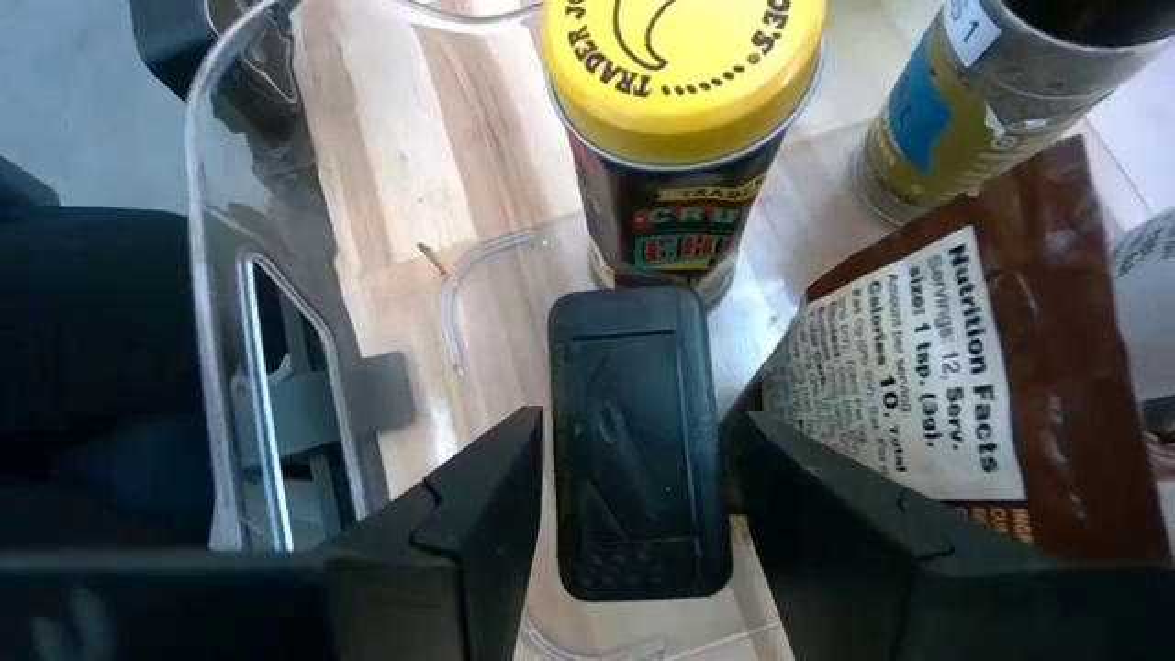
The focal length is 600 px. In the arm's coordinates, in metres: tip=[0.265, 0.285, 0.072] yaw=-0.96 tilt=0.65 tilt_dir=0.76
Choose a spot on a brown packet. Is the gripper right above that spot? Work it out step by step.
Brown packet: at (928, 397)
Spot straight below the gripper: (645, 432)
Offset right in the image ~ 0.044 m
Offset up in the image ~ 0.003 m
Image right, in the arm's axes = (cos(yaw), sin(yaw)) = (cos(-0.96), sin(-0.96)) = (0.574, -0.819)
Image up, in the arm's axes = (-sin(yaw), cos(yaw)) = (0.819, 0.574)
Move = offset right * image right + offset up * image up = 0.044 * (0.574, -0.819) + 0.003 * (0.819, 0.574) = (0.028, -0.034) m
Target = tip + move = (0.265, 0.285) + (0.028, -0.034) = (0.293, 0.251) m
Length of the move = sqrt(0.028**2 + (-0.034)**2) = 0.044 m
Lined up (within 0.02 m)? 0.044 >= 0.02, so no
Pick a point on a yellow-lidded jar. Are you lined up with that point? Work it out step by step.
Yellow-lidded jar: at (683, 111)
Spot straight below the gripper: (645, 432)
Offset right in the image ~ 0.007 m
Offset up in the image ~ 0.047 m
Image right, in the arm's axes = (cos(yaw), sin(yaw)) = (cos(-0.96), sin(-0.96)) = (0.574, -0.819)
Image up, in the arm's axes = (-sin(yaw), cos(yaw)) = (0.819, 0.574)
Move = offset right * image right + offset up * image up = 0.007 * (0.574, -0.819) + 0.047 * (0.819, 0.574) = (0.043, 0.021) m
Target = tip + move = (0.265, 0.285) + (0.043, 0.021) = (0.308, 0.306) m
Length of the move = sqrt(0.043**2 + 0.021**2) = 0.048 m
Lined up (within 0.02 m)? 0.048 >= 0.02, so no
